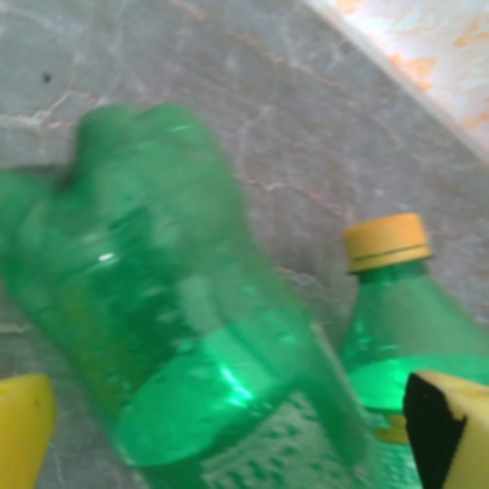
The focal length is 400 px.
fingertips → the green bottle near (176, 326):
0.9 inches
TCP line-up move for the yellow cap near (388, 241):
right 2.3 inches / up 0.4 inches
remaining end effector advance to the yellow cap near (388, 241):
2.5 inches
